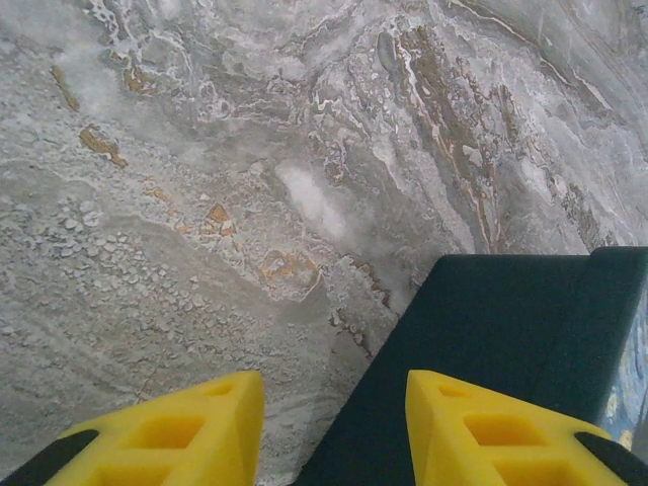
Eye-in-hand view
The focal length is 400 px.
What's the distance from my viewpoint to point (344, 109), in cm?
14 cm

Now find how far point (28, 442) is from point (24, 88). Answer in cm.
8 cm

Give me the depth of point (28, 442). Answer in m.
0.09 m

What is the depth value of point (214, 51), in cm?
11 cm

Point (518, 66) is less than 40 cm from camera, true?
yes

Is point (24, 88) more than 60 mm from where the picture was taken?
yes

